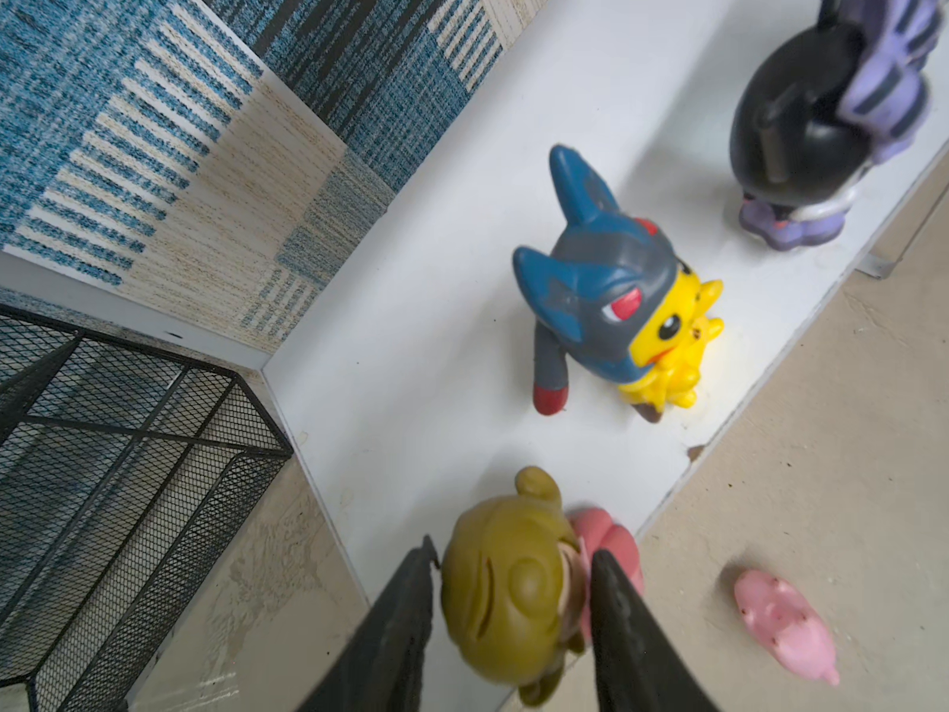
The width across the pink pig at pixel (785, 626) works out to 3 cm.
